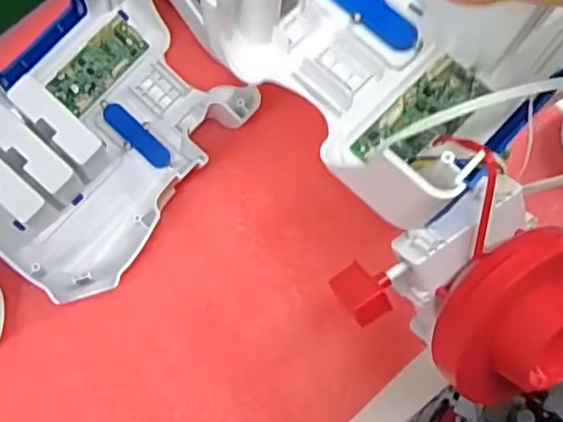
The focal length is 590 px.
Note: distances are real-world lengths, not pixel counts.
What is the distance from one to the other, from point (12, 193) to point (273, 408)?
209mm

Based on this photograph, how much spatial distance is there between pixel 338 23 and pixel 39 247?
0.748 ft

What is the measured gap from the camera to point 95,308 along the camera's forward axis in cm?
38.3

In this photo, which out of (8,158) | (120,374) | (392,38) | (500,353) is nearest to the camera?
(500,353)

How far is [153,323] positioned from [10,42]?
0.220 m

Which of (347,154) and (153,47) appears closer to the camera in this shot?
(347,154)

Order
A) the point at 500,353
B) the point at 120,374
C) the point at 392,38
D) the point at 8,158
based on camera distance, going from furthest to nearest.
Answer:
1. the point at 120,374
2. the point at 8,158
3. the point at 392,38
4. the point at 500,353

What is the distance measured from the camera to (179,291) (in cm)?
38.6

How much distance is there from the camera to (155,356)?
0.378 metres

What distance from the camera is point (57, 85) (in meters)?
0.400

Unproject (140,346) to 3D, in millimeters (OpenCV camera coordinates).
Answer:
(-93, 90, 379)

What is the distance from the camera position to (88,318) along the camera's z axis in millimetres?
382

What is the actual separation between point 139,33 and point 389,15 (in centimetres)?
19.6

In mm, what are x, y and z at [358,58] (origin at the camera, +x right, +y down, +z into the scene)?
(34, -68, 288)

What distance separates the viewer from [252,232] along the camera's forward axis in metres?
0.399

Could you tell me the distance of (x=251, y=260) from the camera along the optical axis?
1.295ft

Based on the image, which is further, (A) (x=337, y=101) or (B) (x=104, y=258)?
(B) (x=104, y=258)

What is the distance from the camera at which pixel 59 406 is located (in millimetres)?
372

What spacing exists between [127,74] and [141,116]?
0.113ft

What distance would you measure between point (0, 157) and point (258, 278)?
0.173 metres

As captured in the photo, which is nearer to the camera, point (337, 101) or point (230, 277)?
point (337, 101)

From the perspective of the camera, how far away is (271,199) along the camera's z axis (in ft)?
1.327

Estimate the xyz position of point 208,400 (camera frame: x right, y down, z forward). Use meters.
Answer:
(-0.048, 0.124, 0.373)
